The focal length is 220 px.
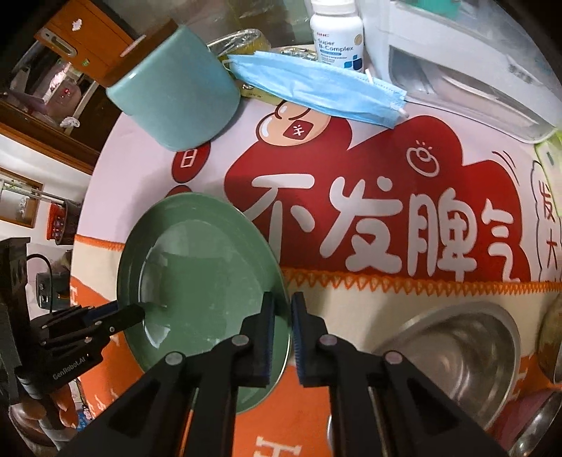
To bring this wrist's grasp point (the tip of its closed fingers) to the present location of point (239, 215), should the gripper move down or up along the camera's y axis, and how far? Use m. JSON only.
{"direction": "up", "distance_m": 0.053}

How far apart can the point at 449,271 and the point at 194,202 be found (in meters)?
0.207

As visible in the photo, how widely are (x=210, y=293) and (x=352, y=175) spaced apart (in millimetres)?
146

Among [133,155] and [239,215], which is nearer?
[239,215]

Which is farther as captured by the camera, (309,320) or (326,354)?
(309,320)

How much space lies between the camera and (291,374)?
0.151 meters

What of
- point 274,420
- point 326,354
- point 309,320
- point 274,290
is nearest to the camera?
point 326,354

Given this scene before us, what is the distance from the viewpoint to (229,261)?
14.5cm

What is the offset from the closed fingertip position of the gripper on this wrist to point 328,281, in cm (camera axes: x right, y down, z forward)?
(3.4, -0.6, 2.7)

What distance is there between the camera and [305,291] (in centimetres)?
16.0

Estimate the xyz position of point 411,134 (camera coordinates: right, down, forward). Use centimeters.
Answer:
(12.2, -10.1, 15.5)

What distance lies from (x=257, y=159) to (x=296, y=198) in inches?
2.23

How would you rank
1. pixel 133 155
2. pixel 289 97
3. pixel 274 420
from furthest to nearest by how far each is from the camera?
pixel 133 155 > pixel 289 97 > pixel 274 420

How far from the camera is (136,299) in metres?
0.169

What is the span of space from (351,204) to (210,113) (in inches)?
6.32

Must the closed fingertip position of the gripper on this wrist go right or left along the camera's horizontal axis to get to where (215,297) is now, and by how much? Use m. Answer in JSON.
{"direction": "left", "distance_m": 0.049}

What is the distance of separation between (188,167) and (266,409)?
0.842ft

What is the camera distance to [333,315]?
15.1 centimetres

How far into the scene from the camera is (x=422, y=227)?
0.143m

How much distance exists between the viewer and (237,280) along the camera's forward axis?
0.464 feet

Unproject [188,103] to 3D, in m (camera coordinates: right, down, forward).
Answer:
(-0.086, -0.128, 0.154)

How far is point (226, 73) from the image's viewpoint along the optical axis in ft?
0.538

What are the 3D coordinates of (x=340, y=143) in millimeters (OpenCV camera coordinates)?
(52, -87, 172)

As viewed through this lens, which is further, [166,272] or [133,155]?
[133,155]

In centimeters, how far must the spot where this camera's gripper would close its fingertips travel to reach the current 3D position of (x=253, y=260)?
3.2

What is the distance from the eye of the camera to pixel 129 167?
0.818 ft

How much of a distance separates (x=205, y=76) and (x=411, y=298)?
0.256 metres
